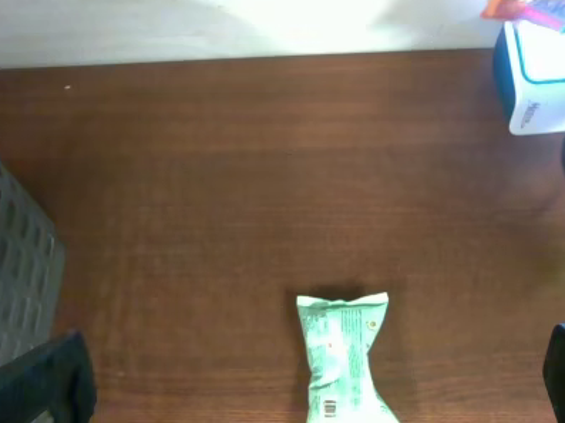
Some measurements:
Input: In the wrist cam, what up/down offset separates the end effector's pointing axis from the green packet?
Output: Down: 26.5 cm
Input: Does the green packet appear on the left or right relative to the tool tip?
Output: Right
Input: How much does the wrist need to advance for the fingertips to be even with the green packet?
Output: Roughly 19.1 cm
